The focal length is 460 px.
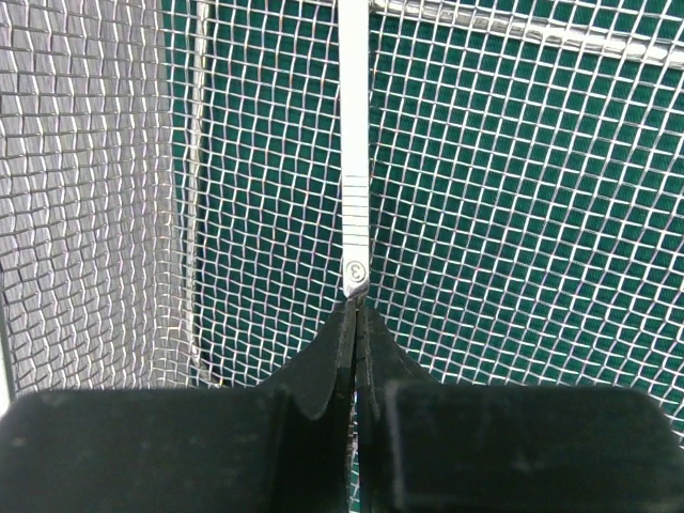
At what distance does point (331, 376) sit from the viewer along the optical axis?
0.086 m

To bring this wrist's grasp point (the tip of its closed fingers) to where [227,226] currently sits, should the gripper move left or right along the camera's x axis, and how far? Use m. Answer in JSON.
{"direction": "left", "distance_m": 0.046}

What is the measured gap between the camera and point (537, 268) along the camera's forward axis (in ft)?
0.460

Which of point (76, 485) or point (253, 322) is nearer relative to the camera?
point (76, 485)

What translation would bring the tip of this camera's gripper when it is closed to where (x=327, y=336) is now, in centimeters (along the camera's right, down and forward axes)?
(-0.8, 0.1, -3.7)

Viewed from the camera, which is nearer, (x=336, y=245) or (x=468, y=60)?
(x=468, y=60)

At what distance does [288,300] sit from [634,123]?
0.404ft

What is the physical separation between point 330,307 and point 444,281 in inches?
1.66

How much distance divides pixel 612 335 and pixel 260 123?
13.1 centimetres

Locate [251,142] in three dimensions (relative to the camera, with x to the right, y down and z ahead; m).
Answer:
(-0.030, -0.038, 0.155)

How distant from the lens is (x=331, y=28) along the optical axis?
134mm

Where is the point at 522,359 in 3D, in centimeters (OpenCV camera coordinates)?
(6.1, 3.5, 15.3)

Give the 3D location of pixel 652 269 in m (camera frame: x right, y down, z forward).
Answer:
(0.090, 0.004, 0.130)

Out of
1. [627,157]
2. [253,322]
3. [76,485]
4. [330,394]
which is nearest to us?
[76,485]

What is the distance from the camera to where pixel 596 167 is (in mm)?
125

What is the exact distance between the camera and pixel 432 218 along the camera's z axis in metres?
0.145

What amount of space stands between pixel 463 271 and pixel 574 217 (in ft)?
0.121

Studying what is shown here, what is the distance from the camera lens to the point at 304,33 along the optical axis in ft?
0.451

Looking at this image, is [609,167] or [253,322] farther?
[253,322]

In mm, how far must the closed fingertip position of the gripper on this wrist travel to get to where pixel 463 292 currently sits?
37

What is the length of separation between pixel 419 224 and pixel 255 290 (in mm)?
67

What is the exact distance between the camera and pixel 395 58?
13.1 centimetres

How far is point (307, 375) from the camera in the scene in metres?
0.088

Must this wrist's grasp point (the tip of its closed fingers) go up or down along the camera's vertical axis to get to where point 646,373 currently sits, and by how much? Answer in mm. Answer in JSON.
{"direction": "down", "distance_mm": 18}

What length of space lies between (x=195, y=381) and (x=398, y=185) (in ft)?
0.412

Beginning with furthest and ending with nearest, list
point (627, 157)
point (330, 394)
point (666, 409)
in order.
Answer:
point (666, 409)
point (627, 157)
point (330, 394)

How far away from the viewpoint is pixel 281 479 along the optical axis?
0.120 feet
